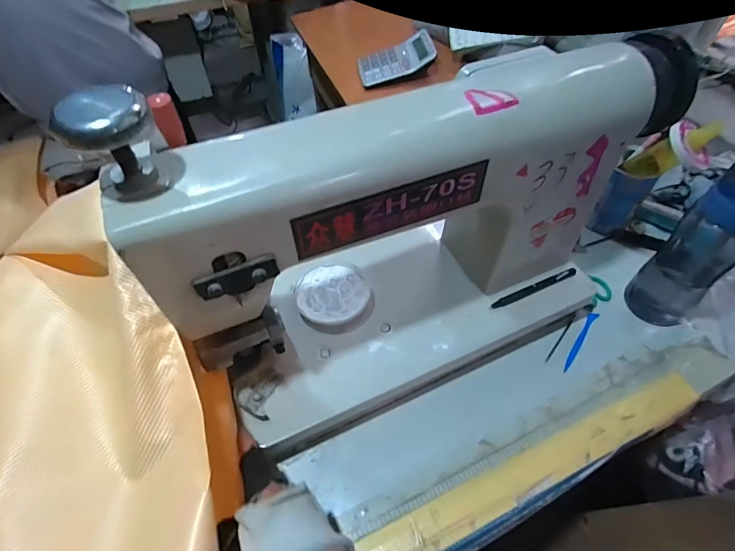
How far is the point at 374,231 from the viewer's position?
328 mm

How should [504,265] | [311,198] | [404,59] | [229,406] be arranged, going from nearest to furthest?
[311,198], [229,406], [504,265], [404,59]

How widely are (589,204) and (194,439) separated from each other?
1.435ft

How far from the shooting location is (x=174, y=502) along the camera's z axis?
26.8cm

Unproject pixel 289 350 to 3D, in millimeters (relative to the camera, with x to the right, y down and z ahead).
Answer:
(-87, 84, 455)

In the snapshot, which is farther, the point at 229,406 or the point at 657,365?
the point at 657,365

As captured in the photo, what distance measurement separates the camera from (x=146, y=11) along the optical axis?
4.270 feet

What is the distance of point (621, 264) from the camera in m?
0.58

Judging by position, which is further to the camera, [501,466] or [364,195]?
[501,466]

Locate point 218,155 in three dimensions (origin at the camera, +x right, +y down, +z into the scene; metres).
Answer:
(-0.106, -0.086, 0.292)

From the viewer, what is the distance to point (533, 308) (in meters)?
0.48

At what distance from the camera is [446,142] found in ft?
1.02

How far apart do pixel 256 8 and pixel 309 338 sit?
1.70 metres

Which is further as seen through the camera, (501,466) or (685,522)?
(685,522)

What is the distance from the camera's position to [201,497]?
0.27 meters

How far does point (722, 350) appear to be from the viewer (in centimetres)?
50.1

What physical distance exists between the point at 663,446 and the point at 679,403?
0.16 meters

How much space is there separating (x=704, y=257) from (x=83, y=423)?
628mm

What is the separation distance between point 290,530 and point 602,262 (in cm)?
53.6

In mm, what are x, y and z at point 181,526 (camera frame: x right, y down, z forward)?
(-118, 158, 258)

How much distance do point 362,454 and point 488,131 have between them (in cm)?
34.4

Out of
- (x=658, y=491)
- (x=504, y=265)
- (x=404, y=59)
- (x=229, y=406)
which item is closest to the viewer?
(x=229, y=406)

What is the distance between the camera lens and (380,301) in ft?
1.63
